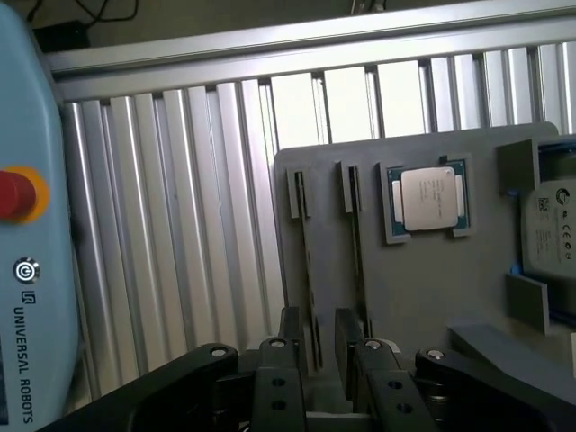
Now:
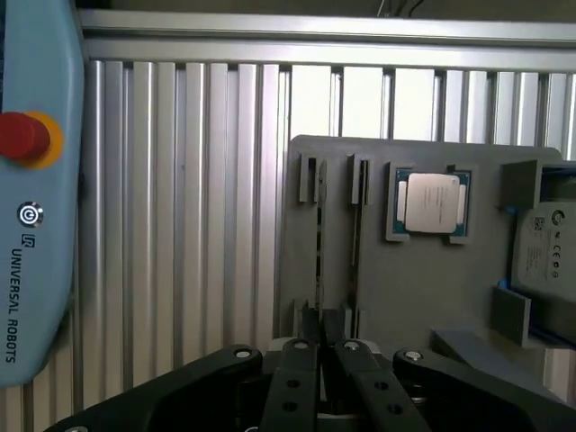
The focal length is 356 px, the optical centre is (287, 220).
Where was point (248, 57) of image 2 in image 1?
[225, 76]
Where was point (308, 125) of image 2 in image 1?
[296, 136]
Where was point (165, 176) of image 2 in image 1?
[158, 209]
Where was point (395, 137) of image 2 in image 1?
[386, 134]
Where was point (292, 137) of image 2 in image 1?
[278, 152]
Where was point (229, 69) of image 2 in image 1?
[208, 91]
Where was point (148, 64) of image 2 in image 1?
[125, 98]
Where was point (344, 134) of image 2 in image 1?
[333, 140]
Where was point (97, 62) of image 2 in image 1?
[73, 104]
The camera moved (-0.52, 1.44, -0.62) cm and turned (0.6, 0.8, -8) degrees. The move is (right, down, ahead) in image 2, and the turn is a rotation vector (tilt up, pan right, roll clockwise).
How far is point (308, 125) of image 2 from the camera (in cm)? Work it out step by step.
In image 1: (296, 136)
Lens distortion: small
Without the rotation = (296, 136) rotated by (-0.6, -0.8, 8) degrees = (302, 142)
Disparity in y = 142 - 125 = 17 px
Pixels from centre = 142 - 220 = -78 px
Depth = (focal length × move down - pixels from centre × move ahead) / disparity = (356 × 1.44 - (-78) × (-0.62)) / 17 = (512.64 - 48.36) / 17 = 464.28 / 17 = 27.3 cm
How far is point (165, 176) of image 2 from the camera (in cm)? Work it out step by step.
In image 1: (158, 209)
Lens distortion: small
Without the rotation = (158, 209) rotated by (-0.6, -0.8, 8) degrees = (155, 194)
Disparity in y = 194 - 176 = 18 px
Pixels from centre = 194 - 220 = -26 px
Depth = (focal length × move down - pixels from centre × move ahead) / disparity = (356 × 1.44 - (-26) × (-0.62)) / 18 = (512.64 - 16.12) / 18 = 496.52 / 18 = 27.6 cm
